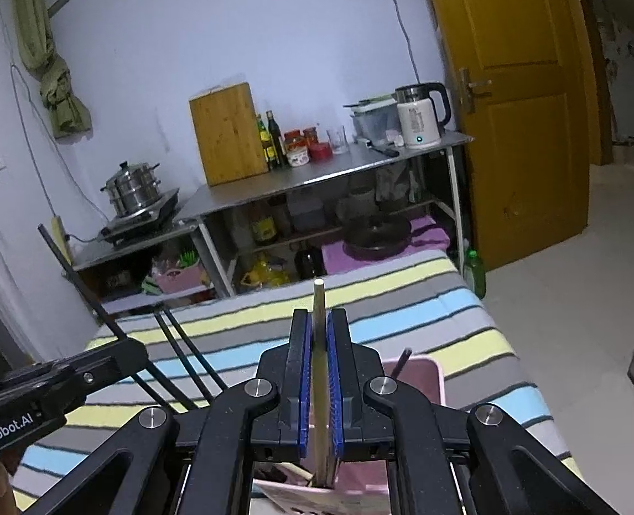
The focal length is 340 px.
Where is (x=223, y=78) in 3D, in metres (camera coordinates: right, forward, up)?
(-0.444, 1.404, 0.835)

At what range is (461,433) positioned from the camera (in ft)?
0.22

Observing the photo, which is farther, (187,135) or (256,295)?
(187,135)

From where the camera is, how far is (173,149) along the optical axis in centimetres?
153.2

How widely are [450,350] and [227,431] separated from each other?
15.32 inches

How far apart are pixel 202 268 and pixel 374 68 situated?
1.20 m

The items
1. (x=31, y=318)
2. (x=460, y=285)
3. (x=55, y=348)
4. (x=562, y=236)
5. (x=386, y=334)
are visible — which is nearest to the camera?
(x=386, y=334)

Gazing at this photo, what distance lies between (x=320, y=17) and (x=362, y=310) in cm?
142.4

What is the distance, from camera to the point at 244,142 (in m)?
1.48

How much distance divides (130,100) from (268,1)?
2.754 feet

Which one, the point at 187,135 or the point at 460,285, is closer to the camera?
the point at 460,285

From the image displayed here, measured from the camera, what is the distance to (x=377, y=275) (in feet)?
1.97

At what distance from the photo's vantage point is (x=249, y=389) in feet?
0.26

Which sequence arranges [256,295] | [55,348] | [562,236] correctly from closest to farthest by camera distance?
[256,295] → [55,348] → [562,236]

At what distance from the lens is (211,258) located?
1.31m

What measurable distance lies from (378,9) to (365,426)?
174.4cm

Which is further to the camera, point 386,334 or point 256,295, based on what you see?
point 256,295

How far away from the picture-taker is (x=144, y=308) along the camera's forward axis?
1.38m

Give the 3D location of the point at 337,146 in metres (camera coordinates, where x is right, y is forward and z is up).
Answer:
(0.094, 1.516, 0.512)

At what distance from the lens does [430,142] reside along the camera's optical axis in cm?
116.3

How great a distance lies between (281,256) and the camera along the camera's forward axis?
172.1cm

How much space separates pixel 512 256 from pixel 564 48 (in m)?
1.11

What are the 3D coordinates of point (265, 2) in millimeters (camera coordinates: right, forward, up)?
(-240, 1252, 1183)
